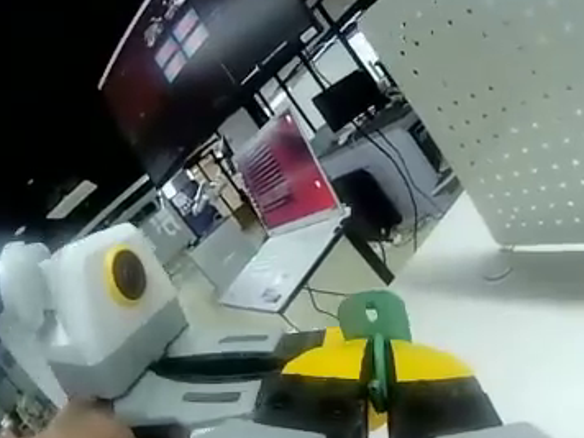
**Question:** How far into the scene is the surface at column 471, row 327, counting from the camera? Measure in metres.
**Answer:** About 0.370 m.

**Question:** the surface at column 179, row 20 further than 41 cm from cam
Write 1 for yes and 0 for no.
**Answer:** 1

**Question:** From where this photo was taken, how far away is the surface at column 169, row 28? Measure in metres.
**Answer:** Looks like 0.633 m.

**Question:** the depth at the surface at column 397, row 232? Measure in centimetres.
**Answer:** 260.9 cm, roughly.

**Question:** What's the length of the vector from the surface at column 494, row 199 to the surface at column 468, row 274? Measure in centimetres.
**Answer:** I get 13.3 cm.

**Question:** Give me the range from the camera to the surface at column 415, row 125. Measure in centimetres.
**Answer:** About 232.0 cm.

